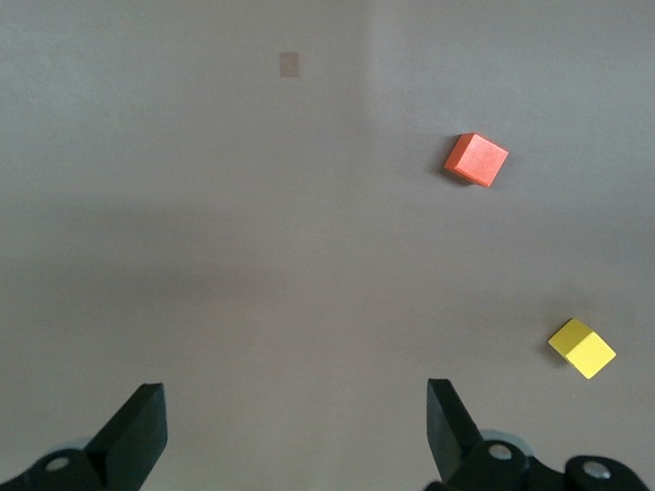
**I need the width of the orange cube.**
About 5.8 centimetres

